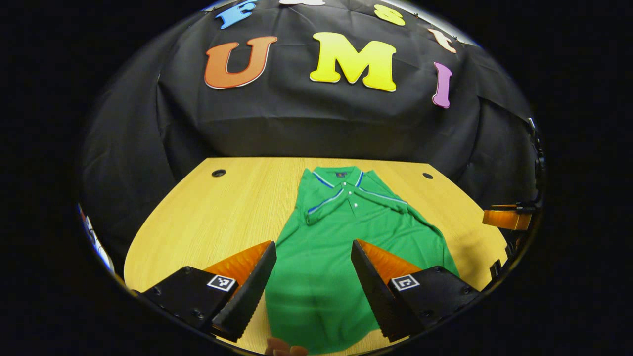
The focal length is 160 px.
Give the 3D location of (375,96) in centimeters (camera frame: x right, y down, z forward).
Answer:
(22.0, -35.5, 47.4)

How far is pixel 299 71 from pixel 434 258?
2.323 ft

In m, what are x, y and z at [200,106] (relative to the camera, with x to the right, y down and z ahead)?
(-0.462, -0.343, 0.438)

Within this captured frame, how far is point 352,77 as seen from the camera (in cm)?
43.7

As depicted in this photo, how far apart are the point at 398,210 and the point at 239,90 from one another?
66.2 centimetres

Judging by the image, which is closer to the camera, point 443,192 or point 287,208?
point 287,208

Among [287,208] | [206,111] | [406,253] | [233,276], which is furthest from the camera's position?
[206,111]

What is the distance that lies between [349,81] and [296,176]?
42.7 centimetres

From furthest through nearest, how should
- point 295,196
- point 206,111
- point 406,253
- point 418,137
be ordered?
1. point 418,137
2. point 206,111
3. point 295,196
4. point 406,253

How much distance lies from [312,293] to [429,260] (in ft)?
0.747

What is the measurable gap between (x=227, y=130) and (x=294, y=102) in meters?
0.284

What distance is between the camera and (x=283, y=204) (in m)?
0.353

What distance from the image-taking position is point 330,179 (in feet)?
1.528

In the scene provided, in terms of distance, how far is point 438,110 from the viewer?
0.474m

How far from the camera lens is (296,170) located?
511 mm

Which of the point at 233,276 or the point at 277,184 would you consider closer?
the point at 233,276

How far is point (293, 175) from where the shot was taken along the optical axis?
18.96 inches

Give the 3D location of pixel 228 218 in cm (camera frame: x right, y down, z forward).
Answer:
(-18.6, 9.1, 29.4)

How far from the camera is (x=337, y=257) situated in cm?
23.4

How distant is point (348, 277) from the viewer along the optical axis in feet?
0.653

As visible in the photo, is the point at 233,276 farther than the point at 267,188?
No

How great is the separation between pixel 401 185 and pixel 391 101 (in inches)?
14.39

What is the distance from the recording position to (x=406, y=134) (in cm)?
55.5
